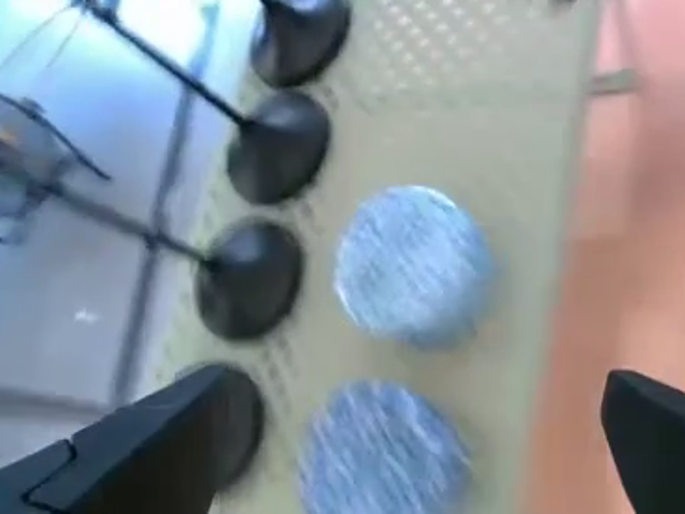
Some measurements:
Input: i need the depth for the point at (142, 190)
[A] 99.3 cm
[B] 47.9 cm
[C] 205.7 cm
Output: C
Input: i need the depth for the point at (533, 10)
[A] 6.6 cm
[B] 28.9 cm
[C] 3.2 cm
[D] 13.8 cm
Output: B
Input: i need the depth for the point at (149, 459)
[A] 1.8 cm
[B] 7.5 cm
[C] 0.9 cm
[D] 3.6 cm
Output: B
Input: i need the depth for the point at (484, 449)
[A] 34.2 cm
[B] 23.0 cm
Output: B
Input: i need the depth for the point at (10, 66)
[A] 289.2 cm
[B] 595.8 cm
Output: A
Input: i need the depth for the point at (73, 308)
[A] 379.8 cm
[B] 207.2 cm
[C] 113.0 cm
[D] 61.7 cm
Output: B
